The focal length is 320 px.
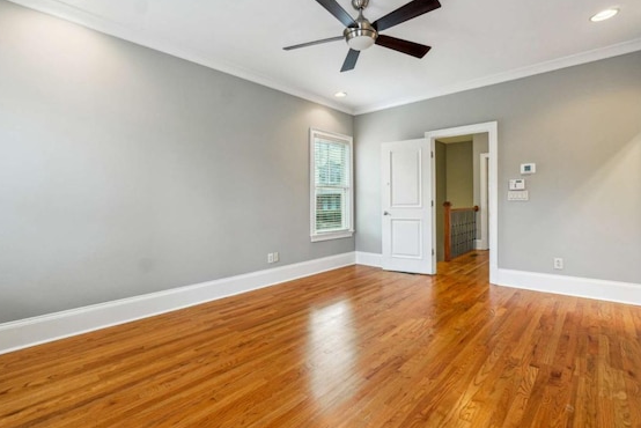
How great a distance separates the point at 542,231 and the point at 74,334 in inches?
201

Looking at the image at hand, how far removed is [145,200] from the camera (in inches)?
124

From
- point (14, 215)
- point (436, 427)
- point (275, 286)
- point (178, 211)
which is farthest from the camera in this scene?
point (275, 286)

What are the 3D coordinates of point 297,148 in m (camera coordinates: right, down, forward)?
(-0.35, -0.98, 4.74)

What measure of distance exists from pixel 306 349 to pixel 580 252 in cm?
348

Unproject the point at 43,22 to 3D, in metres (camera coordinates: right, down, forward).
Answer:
(-2.29, -1.58, 2.53)

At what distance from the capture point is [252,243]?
4142 mm

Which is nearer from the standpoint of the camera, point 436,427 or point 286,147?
point 436,427

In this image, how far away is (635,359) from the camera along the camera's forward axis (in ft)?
7.63

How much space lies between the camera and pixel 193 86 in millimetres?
3521

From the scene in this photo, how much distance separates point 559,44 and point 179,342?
15.6ft

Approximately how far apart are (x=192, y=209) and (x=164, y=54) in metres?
1.66

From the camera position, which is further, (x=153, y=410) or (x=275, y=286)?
(x=275, y=286)

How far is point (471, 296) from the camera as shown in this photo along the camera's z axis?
3820mm

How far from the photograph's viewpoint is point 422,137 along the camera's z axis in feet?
16.5

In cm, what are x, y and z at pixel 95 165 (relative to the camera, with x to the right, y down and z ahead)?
(-205, -43, 281)

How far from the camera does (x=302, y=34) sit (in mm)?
3156

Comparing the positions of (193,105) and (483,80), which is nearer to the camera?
(193,105)

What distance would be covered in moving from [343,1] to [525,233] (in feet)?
11.5

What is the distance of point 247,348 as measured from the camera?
245cm

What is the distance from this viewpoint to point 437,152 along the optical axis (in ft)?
24.0

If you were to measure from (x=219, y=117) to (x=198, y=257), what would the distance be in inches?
65.7

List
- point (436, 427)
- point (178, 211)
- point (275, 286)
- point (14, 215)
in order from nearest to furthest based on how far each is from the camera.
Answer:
1. point (436, 427)
2. point (14, 215)
3. point (178, 211)
4. point (275, 286)
